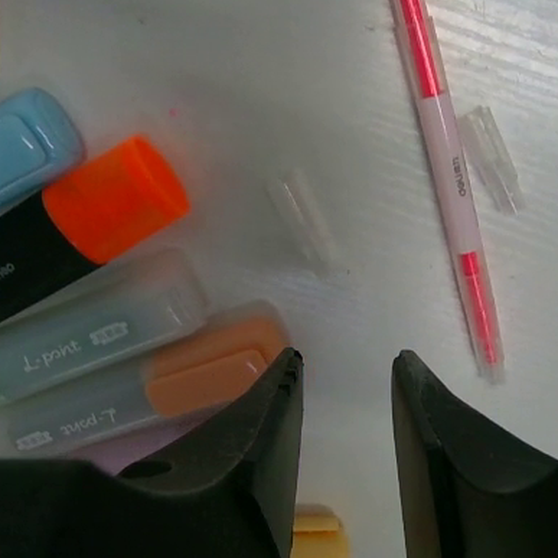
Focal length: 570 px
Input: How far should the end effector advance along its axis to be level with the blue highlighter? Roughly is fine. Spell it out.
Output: Four centimetres
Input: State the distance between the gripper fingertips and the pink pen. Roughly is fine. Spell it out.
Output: Nine centimetres
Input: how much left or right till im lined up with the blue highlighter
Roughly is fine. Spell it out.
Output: Left nine centimetres
